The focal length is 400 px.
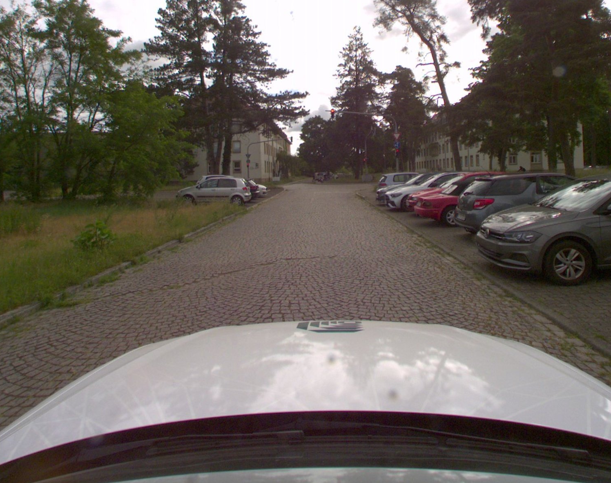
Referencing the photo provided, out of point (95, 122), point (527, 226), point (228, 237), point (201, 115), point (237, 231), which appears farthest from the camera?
point (201, 115)

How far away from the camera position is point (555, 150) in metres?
30.7

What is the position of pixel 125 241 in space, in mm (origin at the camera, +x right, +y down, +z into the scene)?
(-3932, -54, 9027)

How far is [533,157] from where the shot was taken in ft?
244

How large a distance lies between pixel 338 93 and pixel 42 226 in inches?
2300

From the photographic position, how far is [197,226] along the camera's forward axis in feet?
39.7

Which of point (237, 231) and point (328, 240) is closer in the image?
point (328, 240)

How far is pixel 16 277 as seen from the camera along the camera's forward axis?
19.3 ft

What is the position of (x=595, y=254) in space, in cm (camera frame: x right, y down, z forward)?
(390, 17, 525)

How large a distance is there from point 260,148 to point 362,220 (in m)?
57.9

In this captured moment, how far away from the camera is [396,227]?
37.9ft

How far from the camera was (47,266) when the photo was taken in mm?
6589

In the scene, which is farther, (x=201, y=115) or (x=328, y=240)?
(x=201, y=115)

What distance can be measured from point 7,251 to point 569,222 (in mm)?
10463

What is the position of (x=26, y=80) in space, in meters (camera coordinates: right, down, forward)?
(-12.69, -7.25, 17.70)

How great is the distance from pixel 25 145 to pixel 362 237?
18.3m

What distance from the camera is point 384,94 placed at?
189 feet

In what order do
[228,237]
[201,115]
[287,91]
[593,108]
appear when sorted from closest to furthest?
1. [228,237]
2. [593,108]
3. [201,115]
4. [287,91]

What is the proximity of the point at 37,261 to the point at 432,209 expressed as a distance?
29.3ft

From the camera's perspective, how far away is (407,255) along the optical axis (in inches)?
296

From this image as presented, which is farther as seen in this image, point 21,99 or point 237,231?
point 21,99

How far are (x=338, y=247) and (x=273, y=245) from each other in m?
1.49

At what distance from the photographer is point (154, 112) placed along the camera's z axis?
56.3 feet
